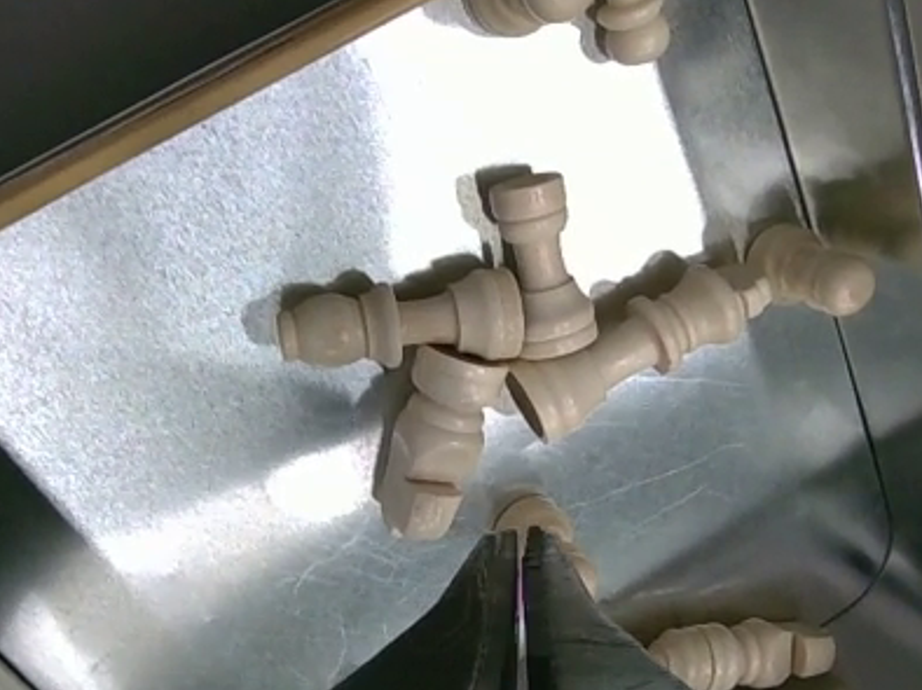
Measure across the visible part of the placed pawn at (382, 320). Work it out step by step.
True size ~ 4.4 cm
Endpoints: (278, 327), (523, 312)
Apparent size = sqrt((523 - 278)**2 + (327 - 312)**2) = 245 px
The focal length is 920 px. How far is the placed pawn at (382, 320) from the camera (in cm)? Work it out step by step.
Depth = focal length * true size / apparent size = 920 * 4.4 / 245 = 16.5 cm
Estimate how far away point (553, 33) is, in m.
0.16
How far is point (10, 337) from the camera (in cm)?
15.0
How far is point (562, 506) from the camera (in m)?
0.20
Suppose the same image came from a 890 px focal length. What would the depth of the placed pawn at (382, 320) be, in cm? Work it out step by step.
Depth = focal length * true size / apparent size = 890 * 4.4 / 245 = 16.0 cm
